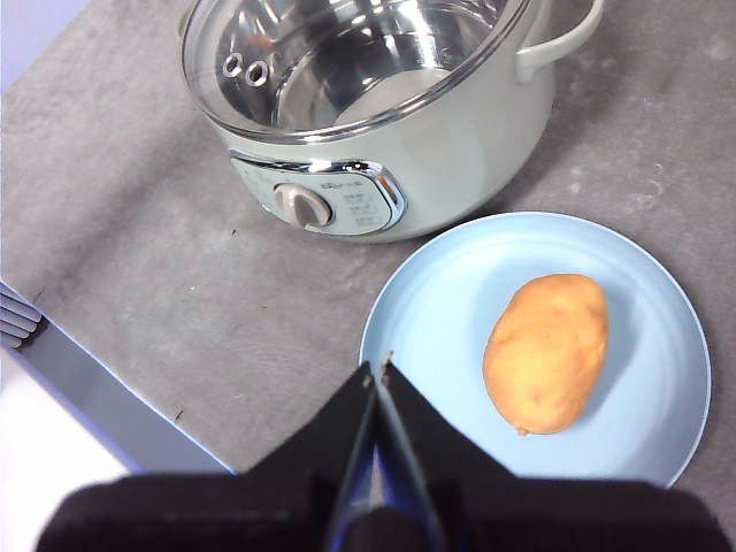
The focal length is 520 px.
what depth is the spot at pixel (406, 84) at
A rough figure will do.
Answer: 45 centimeters
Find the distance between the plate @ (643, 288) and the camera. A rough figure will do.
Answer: 32 centimeters
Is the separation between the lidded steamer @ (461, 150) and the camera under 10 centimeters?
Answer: no
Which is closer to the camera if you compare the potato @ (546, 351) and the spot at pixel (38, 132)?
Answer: the potato @ (546, 351)
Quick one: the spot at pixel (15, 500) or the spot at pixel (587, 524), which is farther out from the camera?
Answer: the spot at pixel (15, 500)
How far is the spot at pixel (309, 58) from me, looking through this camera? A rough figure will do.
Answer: 42 centimeters
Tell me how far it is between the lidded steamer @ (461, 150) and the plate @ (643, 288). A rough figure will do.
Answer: 14 centimeters
